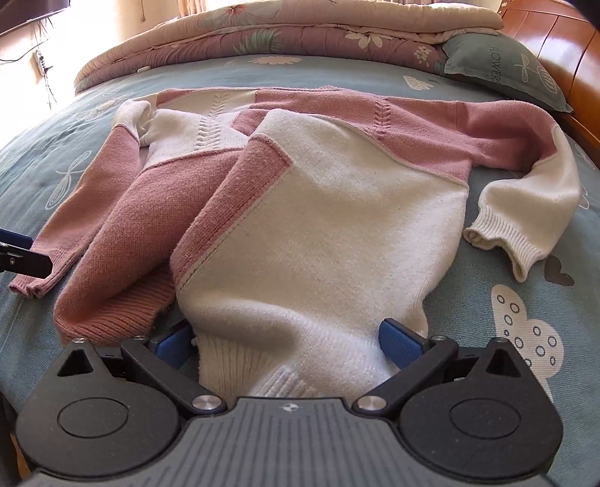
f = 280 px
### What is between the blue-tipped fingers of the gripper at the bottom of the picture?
The sweater's white ribbed hem

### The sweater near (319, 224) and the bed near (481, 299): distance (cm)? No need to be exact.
~12 centimeters

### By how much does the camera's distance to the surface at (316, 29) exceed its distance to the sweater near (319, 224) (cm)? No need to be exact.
Around 50 centimeters, I think.

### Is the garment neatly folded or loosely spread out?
Loosely spread out

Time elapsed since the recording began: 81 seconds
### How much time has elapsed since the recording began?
81 seconds

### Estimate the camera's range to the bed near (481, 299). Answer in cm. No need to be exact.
Estimated at 16 centimeters.

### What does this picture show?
A pink and white knitted sweater lies partly folded over on a bed with a blue patterned sheet, with a black gripper at its lower hem.

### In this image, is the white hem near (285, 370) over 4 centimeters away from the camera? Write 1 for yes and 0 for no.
1

